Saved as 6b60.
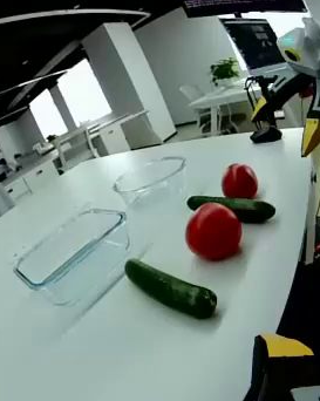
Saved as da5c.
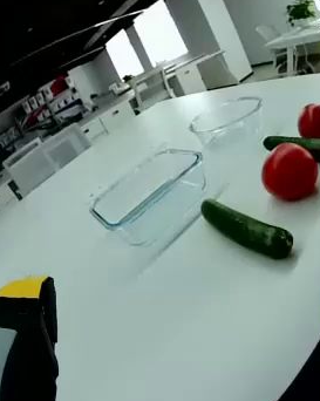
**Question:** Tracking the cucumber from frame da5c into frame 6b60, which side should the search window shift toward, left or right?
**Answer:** Left

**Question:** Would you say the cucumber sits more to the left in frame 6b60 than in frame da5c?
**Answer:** Yes

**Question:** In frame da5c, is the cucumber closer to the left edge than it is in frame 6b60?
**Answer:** No

